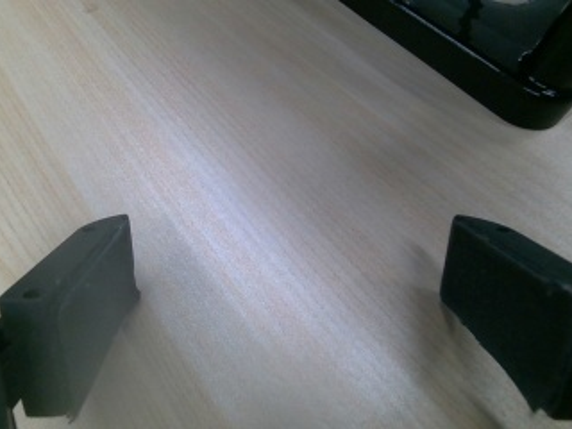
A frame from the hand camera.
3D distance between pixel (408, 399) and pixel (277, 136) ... 8.3 cm
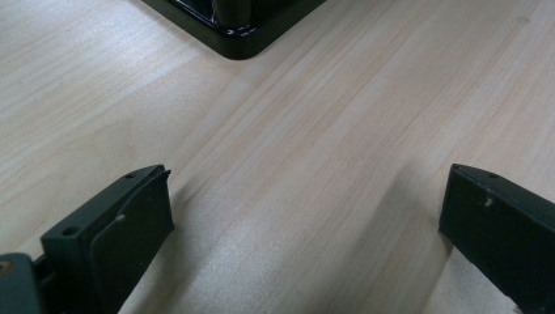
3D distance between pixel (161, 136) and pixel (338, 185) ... 7.2 cm
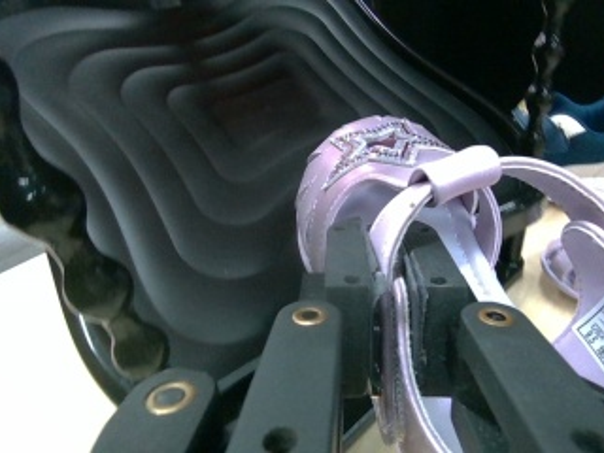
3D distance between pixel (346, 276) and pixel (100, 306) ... 6.9 cm
